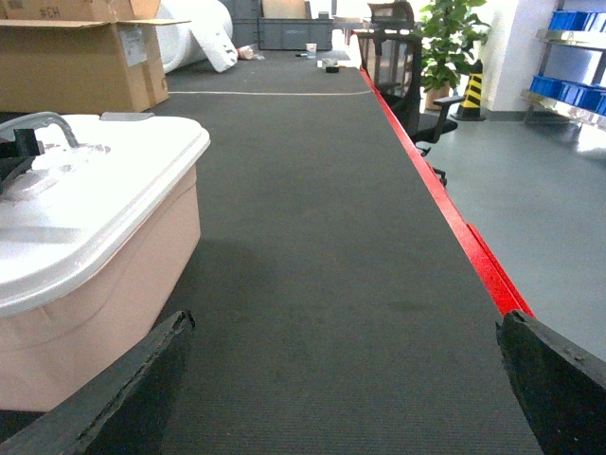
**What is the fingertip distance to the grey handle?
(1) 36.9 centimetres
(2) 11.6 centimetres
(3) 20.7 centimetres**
(1)

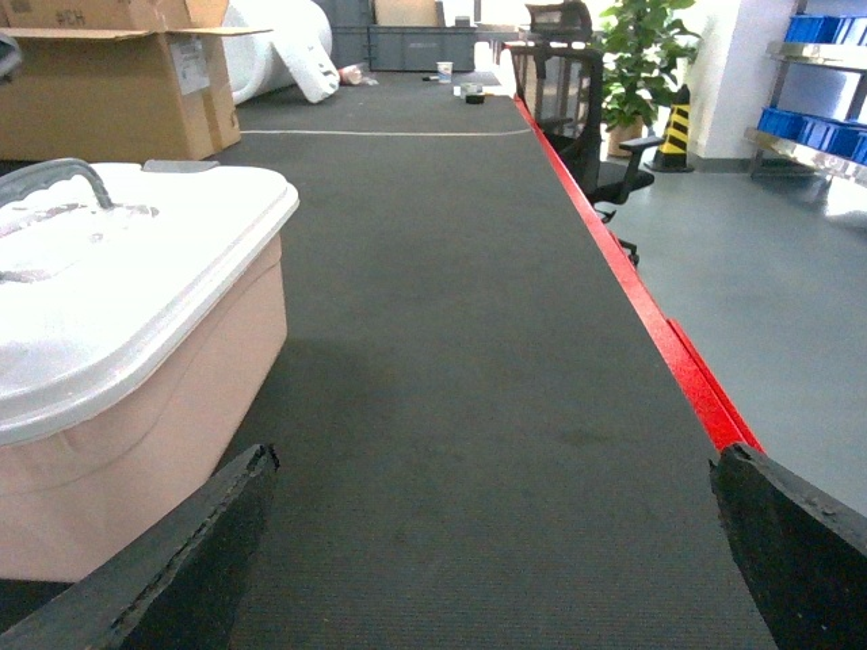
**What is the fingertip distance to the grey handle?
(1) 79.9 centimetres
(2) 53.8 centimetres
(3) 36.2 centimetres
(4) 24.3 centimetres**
(3)

